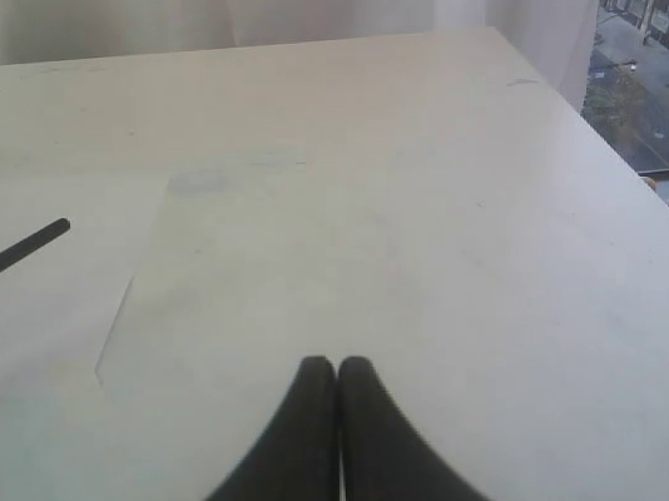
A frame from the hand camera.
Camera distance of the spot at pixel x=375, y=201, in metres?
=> Somewhere near 0.440 m.
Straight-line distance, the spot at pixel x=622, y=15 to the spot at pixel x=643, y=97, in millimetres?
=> 608 mm or so.
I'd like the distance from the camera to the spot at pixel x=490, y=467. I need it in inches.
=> About 10.7 in.
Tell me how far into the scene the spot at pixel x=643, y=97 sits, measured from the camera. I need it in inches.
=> The spot at pixel x=643, y=97 sits about 96.8 in away.
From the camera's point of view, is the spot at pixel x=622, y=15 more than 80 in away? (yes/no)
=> yes
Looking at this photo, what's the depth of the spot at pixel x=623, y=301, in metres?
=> About 0.350 m from the camera.
